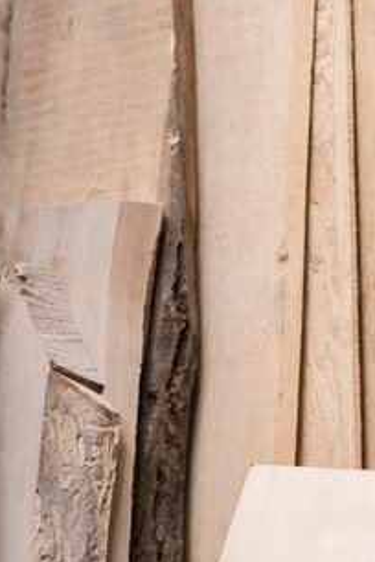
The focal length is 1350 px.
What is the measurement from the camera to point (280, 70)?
151 cm

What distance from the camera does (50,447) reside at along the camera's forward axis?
4.51 feet

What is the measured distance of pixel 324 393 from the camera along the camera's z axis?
1434 millimetres

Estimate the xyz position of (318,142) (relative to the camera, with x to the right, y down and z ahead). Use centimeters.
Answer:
(14, -15, 148)

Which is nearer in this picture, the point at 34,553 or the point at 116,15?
the point at 34,553

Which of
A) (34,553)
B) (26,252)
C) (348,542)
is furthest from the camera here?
(26,252)

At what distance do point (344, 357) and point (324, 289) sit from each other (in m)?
0.08

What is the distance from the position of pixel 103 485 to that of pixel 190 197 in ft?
1.23

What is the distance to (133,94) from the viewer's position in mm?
1602

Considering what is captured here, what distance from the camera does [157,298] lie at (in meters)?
1.49

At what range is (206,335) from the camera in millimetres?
1536

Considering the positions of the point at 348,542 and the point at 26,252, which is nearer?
the point at 348,542

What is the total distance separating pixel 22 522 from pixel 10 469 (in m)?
0.06

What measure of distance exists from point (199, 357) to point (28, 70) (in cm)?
47

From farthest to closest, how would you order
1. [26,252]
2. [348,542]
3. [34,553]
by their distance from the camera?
[26,252] > [34,553] > [348,542]

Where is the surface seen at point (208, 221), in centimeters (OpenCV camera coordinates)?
(2, -7, 155)

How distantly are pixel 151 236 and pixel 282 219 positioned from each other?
0.47 feet

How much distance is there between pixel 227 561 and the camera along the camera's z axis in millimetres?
1204

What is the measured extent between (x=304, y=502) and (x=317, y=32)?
57 cm

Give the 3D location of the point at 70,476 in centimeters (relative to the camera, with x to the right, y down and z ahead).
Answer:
(-12, 20, 135)

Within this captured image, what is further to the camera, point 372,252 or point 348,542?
point 372,252

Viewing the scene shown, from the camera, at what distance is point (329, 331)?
4.73 feet

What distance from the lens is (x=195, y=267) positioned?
156 cm
